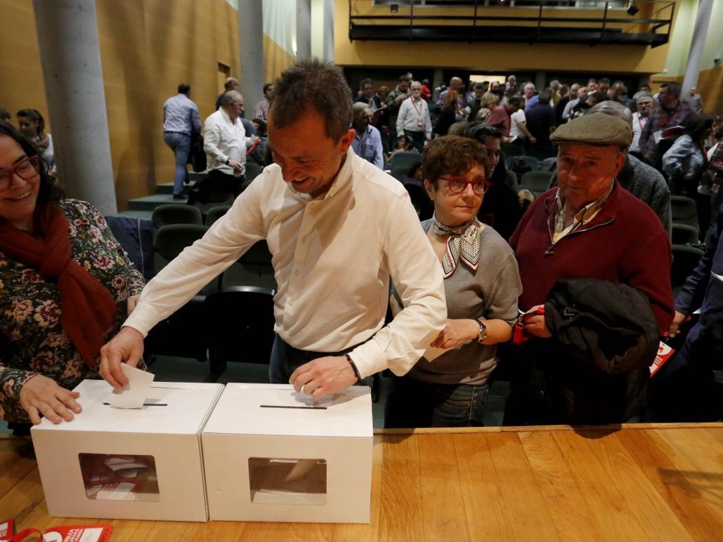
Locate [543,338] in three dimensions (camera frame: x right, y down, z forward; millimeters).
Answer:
(561, 208, 1502)

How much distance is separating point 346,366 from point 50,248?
87cm

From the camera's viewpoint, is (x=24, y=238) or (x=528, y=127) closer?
(x=24, y=238)

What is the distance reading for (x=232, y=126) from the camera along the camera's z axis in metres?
5.48

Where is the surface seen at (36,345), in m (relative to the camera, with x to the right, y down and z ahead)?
(-0.89, 0.21, 1.28)

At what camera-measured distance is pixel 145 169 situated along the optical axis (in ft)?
23.2

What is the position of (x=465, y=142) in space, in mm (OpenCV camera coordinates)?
(315, -390, 1466)

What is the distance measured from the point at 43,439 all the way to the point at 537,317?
1259 mm

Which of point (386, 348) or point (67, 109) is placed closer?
point (386, 348)

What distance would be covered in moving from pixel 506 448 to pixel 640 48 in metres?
17.0

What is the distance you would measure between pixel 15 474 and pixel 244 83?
8.58 metres

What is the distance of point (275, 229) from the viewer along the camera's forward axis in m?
1.26

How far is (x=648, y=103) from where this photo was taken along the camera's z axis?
6238 millimetres

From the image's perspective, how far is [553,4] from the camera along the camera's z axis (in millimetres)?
14441

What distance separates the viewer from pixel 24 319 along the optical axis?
1216mm

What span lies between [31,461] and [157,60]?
7537 mm

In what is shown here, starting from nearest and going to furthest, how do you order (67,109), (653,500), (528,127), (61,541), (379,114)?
1. (61,541)
2. (653,500)
3. (67,109)
4. (379,114)
5. (528,127)

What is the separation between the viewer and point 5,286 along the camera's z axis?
3.93 ft

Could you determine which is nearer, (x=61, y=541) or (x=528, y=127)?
(x=61, y=541)

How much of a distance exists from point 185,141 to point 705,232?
20.6ft

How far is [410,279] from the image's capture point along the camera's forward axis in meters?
1.14

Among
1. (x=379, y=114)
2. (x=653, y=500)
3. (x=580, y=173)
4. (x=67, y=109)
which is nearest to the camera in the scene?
(x=653, y=500)

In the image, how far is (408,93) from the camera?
30.6 feet
